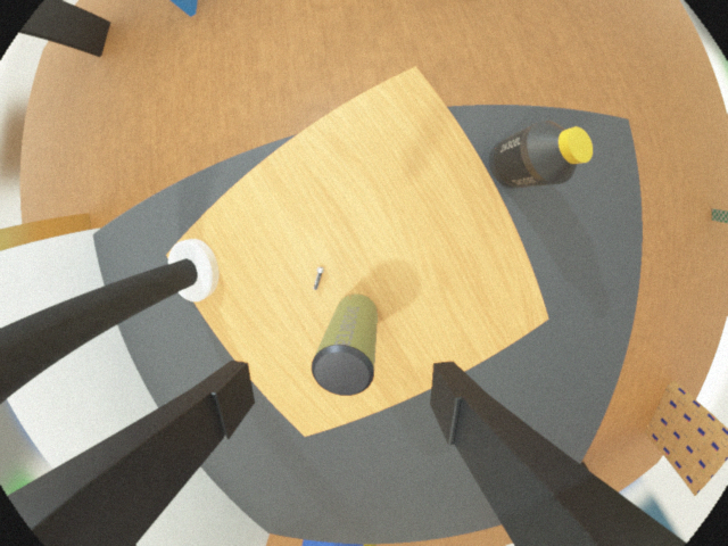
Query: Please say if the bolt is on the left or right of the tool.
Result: Going by the photo, left.
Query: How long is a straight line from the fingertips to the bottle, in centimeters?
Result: Looks like 23.3 centimeters.
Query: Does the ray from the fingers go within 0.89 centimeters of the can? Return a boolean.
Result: False
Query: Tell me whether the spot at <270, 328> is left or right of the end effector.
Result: Pretty sure it's left.
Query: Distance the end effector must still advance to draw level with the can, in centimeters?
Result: Approx. 10.1 centimeters.
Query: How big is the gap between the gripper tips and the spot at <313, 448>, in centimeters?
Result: About 43.1 centimeters.
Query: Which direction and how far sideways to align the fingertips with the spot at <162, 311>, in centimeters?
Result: Something like 34.3 centimeters to the left.
